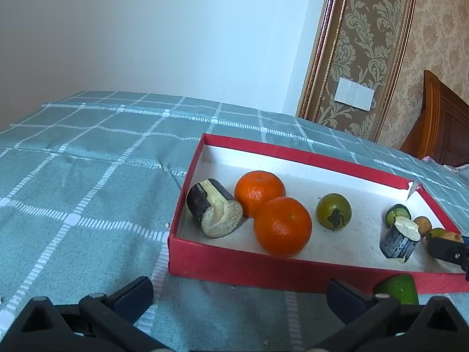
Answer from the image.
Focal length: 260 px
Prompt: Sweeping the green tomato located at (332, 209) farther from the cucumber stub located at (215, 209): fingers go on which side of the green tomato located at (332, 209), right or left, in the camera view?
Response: Left

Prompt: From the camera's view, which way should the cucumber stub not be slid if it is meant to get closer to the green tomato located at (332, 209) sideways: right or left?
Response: Left

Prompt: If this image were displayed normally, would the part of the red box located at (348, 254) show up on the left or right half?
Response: Right

